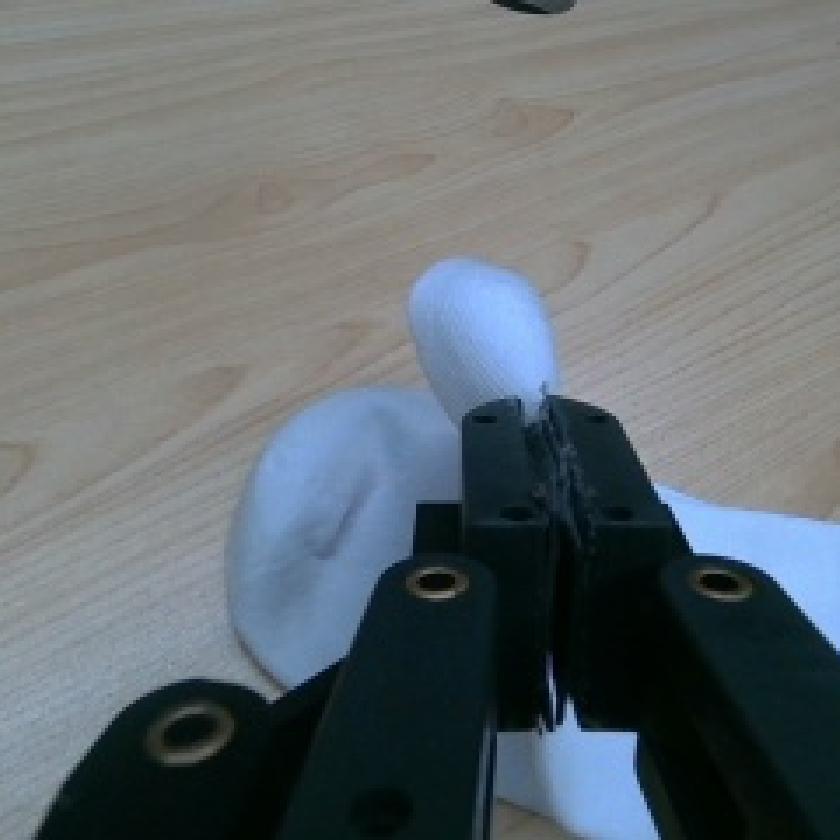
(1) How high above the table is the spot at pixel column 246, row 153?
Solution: 0 mm.
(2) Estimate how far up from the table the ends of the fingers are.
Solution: 61 mm.
